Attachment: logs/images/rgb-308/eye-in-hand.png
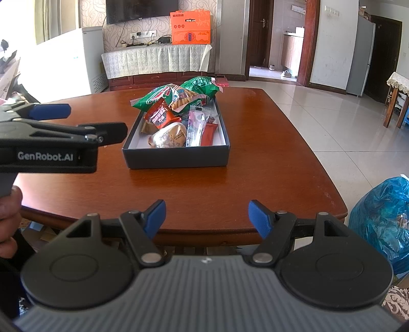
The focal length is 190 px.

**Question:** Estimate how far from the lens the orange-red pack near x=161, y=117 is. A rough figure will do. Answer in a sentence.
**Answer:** In this image, the depth of the orange-red pack near x=161, y=117 is roughly 0.33 m.

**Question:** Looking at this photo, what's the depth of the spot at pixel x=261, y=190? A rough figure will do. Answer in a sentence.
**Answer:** The depth at the spot at pixel x=261, y=190 is 0.26 m.

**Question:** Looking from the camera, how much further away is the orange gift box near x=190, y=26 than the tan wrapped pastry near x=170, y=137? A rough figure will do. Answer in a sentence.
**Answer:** With the tan wrapped pastry near x=170, y=137 set to zero depth, the orange gift box near x=190, y=26 sits at 1.22 m.

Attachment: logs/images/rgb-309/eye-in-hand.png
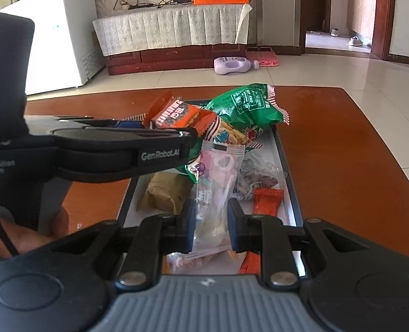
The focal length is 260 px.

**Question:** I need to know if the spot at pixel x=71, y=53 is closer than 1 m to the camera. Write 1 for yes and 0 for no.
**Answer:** 0

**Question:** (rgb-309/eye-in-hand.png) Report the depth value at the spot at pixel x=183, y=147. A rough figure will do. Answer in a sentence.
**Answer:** The photo places the spot at pixel x=183, y=147 at a depth of 0.14 m.

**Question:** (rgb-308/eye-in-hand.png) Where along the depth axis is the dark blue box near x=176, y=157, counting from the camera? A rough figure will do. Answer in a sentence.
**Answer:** The distance between the lens and the dark blue box near x=176, y=157 is 0.28 m.

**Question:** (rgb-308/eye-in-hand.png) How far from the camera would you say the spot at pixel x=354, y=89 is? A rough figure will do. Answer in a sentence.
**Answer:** The estimated depth of the spot at pixel x=354, y=89 from the camera is 2.36 m.

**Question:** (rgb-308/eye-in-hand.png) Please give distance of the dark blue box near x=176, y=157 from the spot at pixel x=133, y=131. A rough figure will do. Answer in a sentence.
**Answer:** Going straight from the dark blue box near x=176, y=157 to the spot at pixel x=133, y=131 covers 0.11 m.

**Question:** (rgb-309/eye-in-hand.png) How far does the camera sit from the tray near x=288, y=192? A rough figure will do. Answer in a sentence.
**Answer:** From the lens, the tray near x=288, y=192 is about 0.25 m away.

